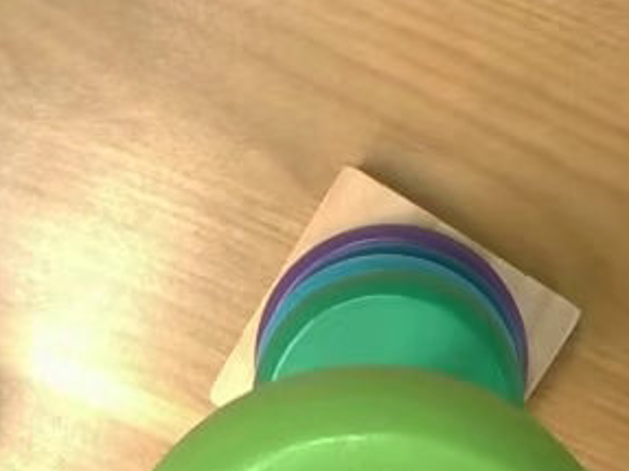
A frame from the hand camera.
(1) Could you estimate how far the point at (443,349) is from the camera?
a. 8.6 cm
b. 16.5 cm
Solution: b. 16.5 cm
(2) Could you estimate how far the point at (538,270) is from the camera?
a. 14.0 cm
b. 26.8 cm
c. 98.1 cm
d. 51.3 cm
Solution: b. 26.8 cm
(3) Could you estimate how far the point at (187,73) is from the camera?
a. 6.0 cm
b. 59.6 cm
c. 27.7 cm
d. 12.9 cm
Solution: c. 27.7 cm
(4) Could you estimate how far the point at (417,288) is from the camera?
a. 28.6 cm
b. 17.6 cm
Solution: b. 17.6 cm
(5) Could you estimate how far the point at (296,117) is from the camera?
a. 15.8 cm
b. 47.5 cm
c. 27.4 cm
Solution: c. 27.4 cm
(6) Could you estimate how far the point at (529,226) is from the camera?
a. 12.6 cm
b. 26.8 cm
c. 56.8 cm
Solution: b. 26.8 cm
